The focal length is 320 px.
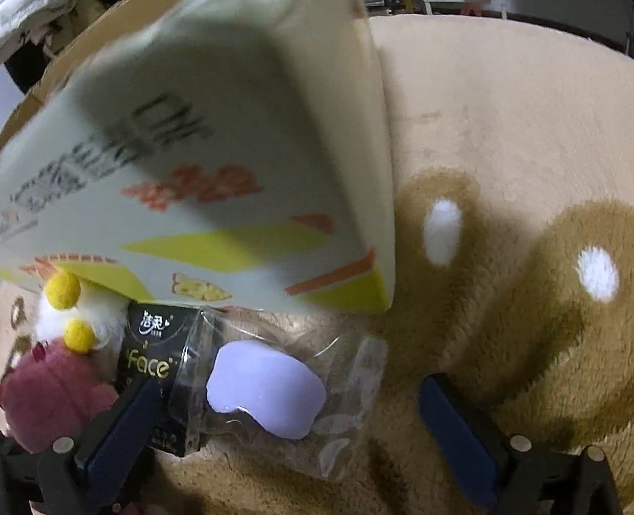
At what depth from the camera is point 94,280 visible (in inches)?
4.04

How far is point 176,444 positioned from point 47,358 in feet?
0.205

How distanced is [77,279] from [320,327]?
3.96 inches

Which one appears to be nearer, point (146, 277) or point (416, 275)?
point (146, 277)

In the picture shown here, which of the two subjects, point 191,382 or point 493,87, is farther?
point 493,87

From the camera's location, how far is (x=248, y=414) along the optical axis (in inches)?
4.12

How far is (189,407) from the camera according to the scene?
0.341 feet

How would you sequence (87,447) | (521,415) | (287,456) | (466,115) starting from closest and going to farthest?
1. (87,447)
2. (521,415)
3. (287,456)
4. (466,115)

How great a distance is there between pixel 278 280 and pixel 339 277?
0.018 metres

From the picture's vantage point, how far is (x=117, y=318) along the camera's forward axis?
117 millimetres

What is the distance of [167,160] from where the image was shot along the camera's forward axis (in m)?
0.041

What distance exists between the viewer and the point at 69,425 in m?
0.074

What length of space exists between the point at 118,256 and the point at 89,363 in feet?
0.212

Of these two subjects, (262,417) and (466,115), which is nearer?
(262,417)

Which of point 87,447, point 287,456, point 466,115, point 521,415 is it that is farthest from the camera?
point 466,115

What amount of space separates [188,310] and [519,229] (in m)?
0.138

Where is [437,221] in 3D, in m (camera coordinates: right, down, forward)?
(0.049, -0.015, 0.121)

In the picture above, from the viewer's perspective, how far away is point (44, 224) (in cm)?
5.9

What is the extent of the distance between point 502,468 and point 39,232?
5.47 inches

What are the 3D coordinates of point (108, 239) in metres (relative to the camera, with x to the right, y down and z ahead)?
(-0.053, -0.006, 0.067)

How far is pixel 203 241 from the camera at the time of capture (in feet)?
0.218

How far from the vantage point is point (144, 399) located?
0.085 m

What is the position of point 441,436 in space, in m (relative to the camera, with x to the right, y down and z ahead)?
(0.040, 0.054, 0.081)
